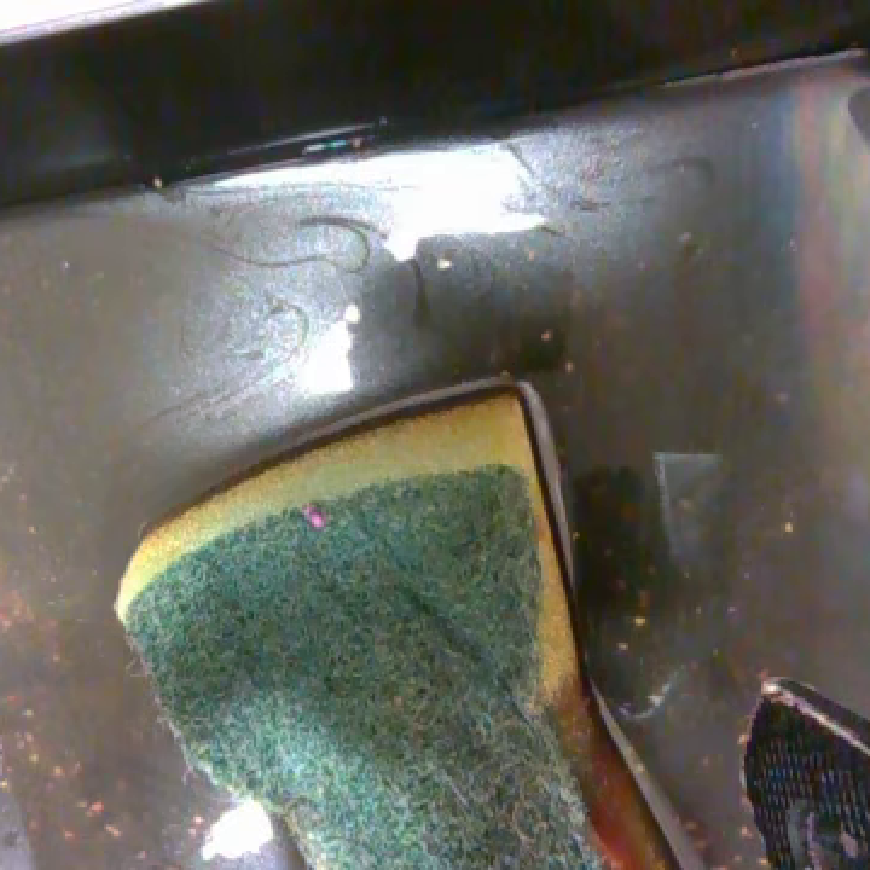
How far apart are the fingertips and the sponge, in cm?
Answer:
Around 1.6cm, I'd say.
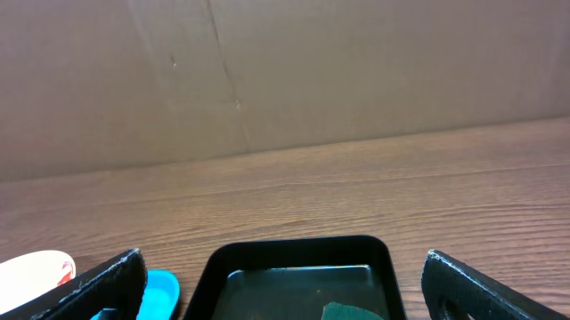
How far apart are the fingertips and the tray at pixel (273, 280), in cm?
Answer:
Around 24.6cm, I'd say.
